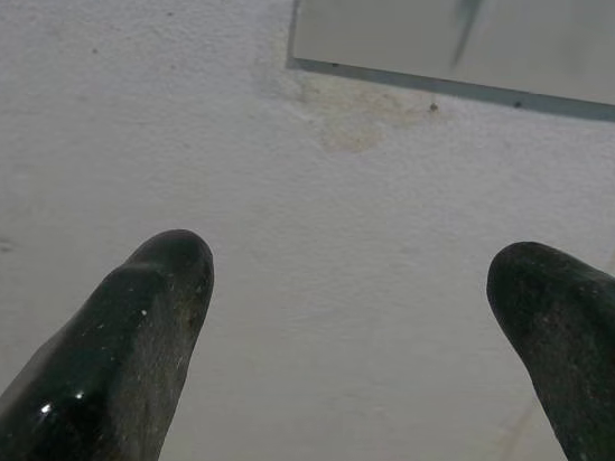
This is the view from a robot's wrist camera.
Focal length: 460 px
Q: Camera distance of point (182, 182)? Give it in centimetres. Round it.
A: 31 centimetres.
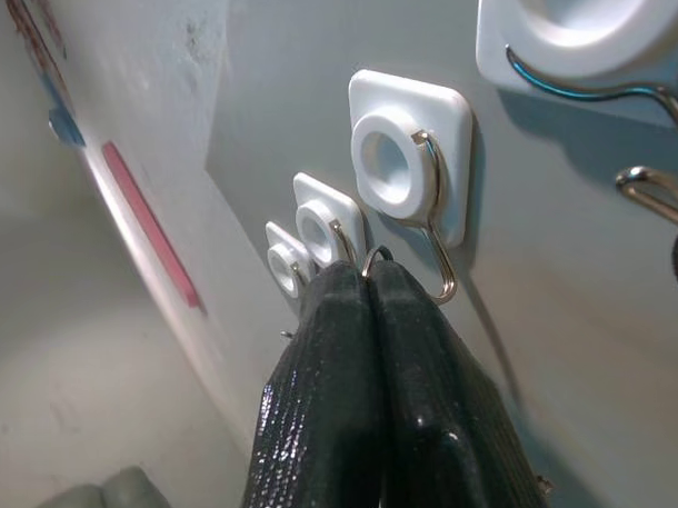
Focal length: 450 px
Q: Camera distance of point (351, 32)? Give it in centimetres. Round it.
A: 11 centimetres.
